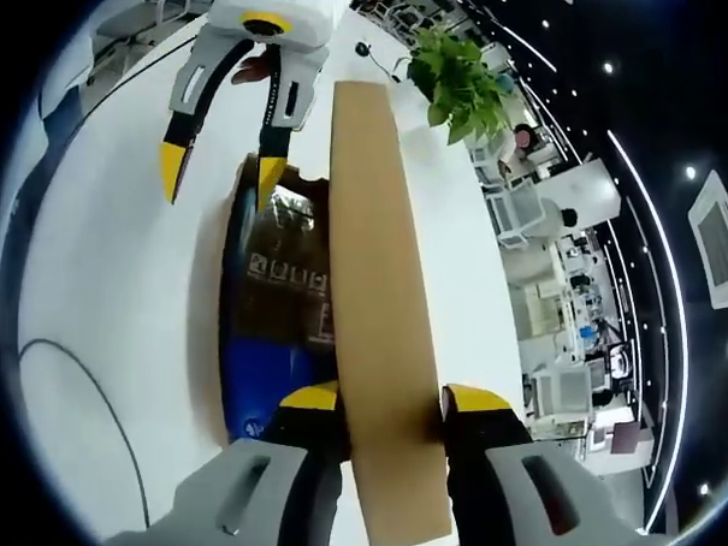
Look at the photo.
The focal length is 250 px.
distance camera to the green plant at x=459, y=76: 43.0 centimeters.
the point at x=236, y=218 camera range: 21.6 centimeters.
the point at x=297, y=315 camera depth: 23.4 centimeters.
